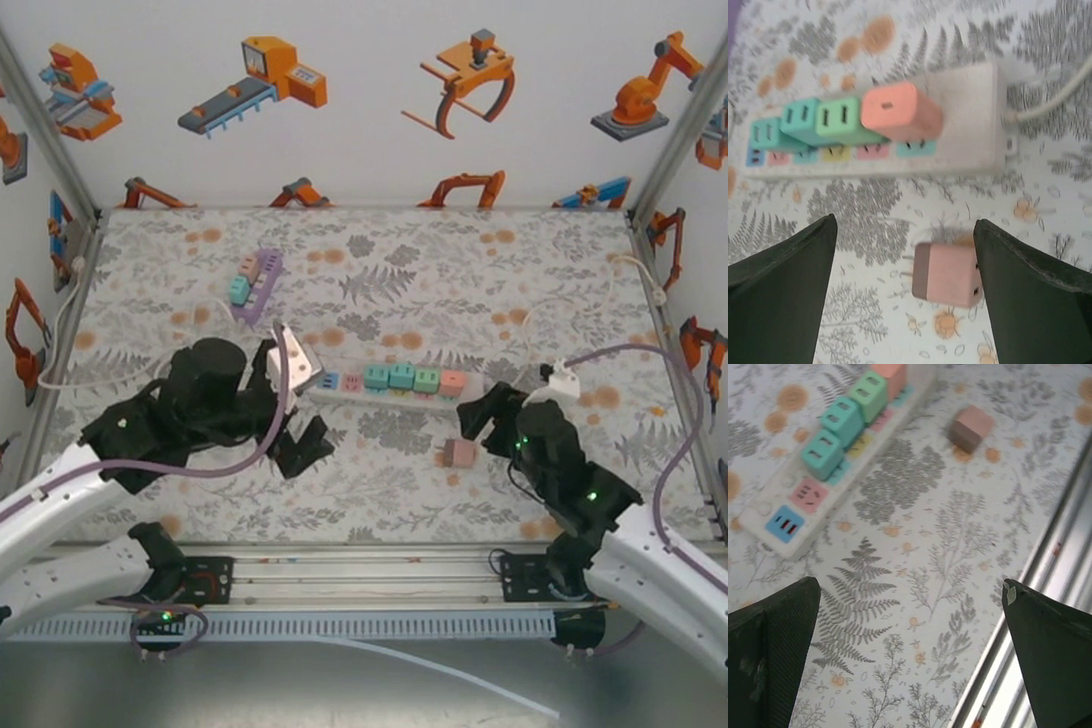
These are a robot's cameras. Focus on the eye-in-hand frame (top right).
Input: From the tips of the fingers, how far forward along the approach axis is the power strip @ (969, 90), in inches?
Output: approximately 4.4 in
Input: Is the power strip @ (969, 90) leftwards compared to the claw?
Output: no
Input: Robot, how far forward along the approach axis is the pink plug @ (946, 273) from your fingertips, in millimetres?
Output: approximately 9 mm
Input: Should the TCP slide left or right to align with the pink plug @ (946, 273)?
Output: right
